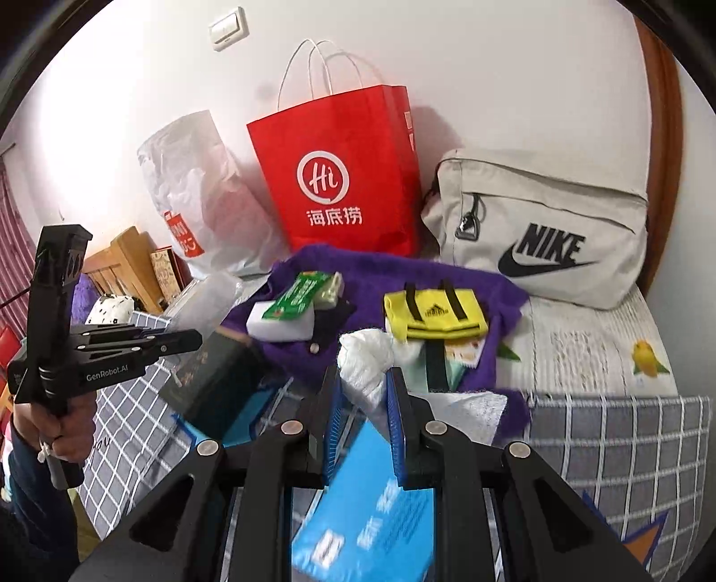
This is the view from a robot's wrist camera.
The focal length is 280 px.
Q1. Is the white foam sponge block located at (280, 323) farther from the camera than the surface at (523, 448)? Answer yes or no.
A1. Yes

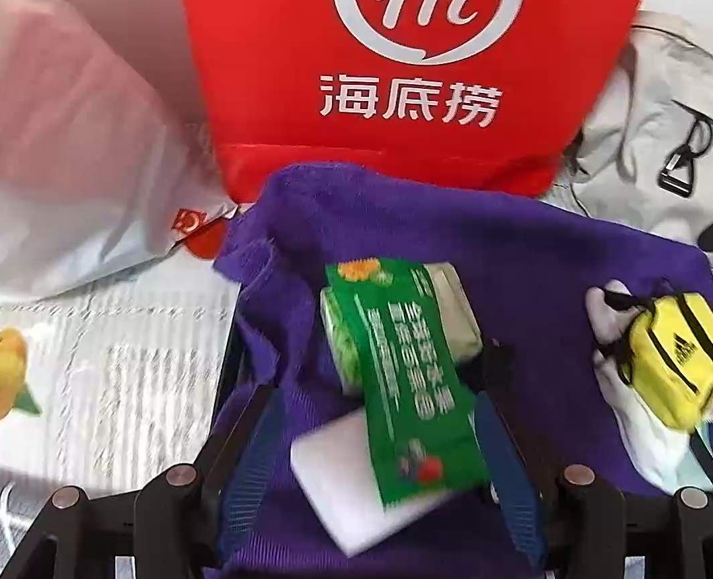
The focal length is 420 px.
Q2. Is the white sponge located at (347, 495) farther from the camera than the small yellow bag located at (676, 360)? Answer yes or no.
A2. No

